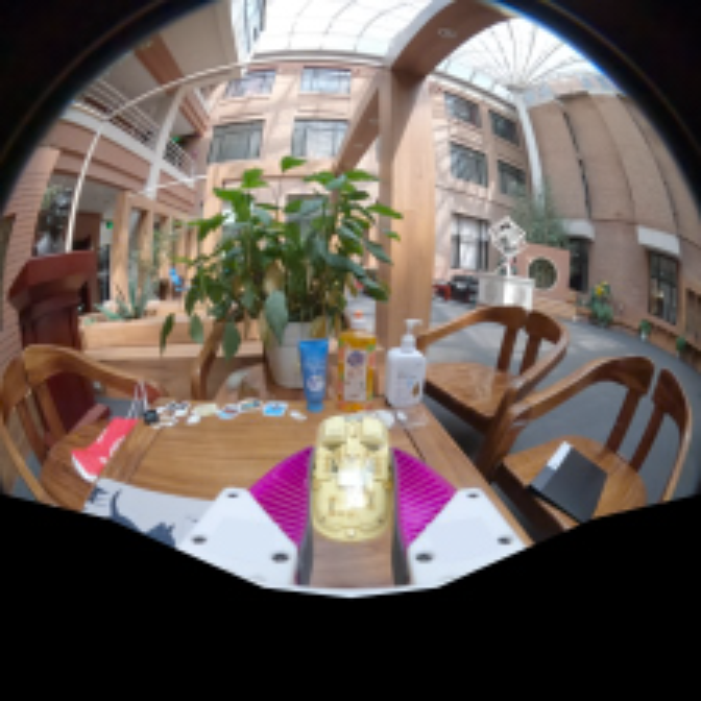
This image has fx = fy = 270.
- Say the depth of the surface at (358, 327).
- 56.7 cm
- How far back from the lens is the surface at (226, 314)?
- 99.4 cm
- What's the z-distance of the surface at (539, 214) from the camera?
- 551.0 cm
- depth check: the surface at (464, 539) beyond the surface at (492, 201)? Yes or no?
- No
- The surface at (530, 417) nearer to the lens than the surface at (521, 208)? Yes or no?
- Yes
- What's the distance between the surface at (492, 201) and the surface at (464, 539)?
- 888.3 cm
